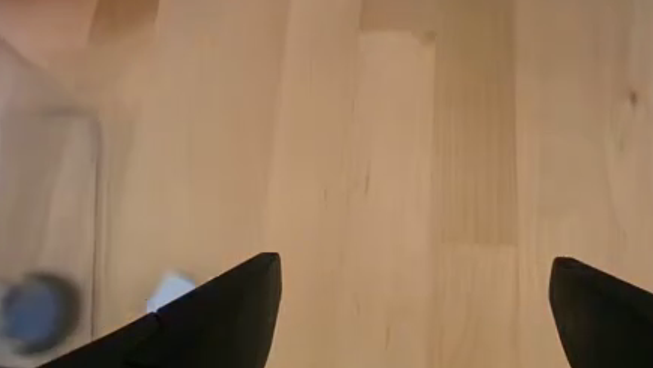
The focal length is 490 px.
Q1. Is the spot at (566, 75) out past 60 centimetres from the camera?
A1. No

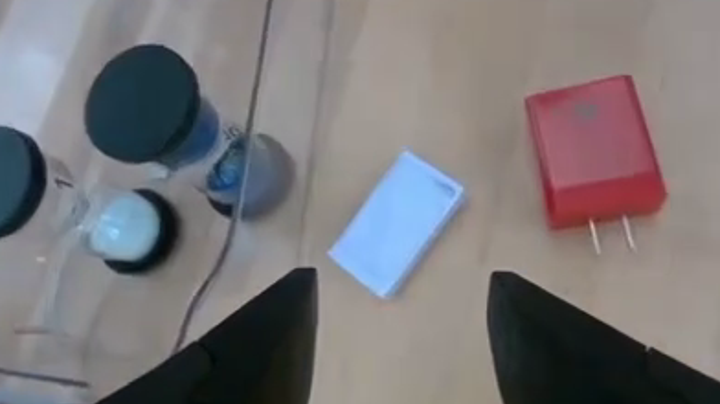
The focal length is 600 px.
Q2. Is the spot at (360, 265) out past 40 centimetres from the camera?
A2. No

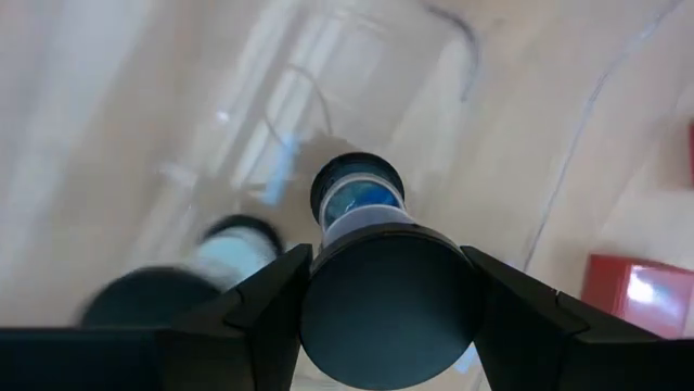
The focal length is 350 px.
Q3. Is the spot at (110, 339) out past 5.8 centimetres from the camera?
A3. No

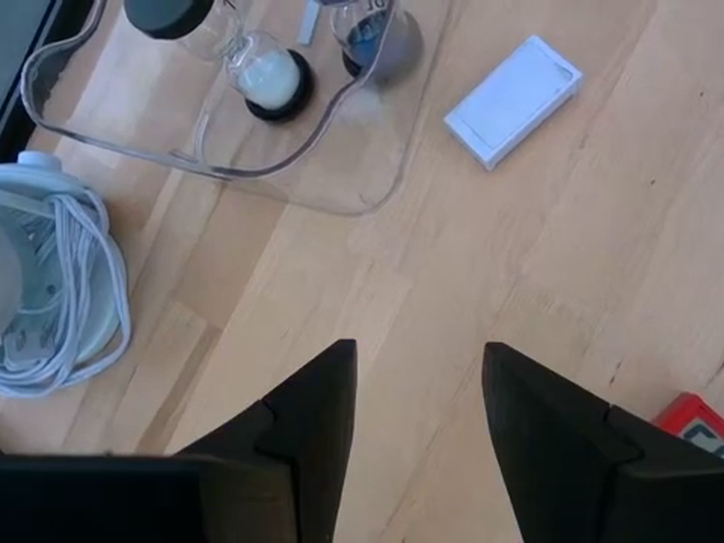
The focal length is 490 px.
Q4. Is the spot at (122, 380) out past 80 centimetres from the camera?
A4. No

